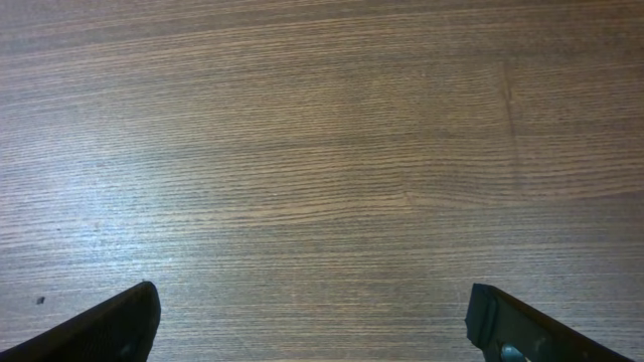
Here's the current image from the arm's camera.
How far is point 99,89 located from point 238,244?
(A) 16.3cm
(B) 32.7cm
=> (A)
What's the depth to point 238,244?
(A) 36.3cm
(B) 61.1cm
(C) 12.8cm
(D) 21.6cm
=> (D)
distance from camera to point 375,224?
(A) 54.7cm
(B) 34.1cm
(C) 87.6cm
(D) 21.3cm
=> (D)
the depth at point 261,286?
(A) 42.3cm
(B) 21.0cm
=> (B)
